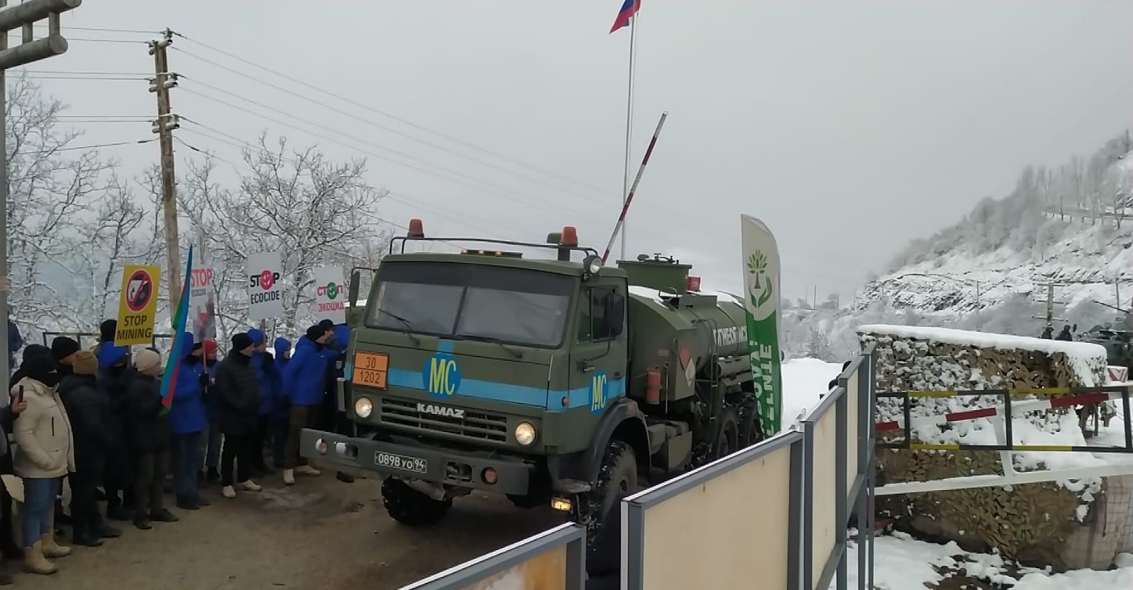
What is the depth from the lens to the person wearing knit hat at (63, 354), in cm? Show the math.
Edges: (64, 335), (64, 377)
True size parallel to the image plane ≈ 34.3 cm
Size in pixels = 377 − 335 = 42 px
Focal length ≈ 790 px
Depth = focal length × true size ÷ size in pixels = 790 × 34.3 ÷ 42 = 645.2 cm
